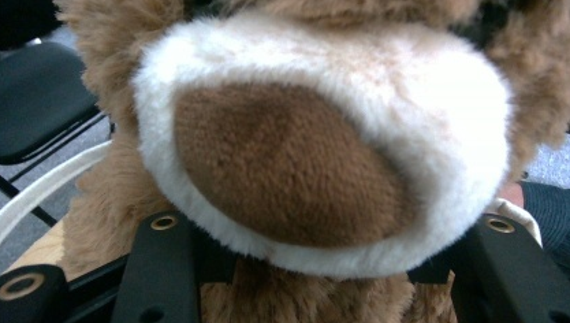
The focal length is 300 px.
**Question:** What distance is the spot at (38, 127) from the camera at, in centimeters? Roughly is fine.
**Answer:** Around 68 centimeters.

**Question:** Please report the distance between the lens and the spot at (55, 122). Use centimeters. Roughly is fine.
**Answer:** It's 70 centimeters away.

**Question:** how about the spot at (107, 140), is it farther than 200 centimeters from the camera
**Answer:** Nope.

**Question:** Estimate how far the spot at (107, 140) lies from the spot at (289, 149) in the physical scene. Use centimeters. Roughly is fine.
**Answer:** About 139 centimeters, straight-line.

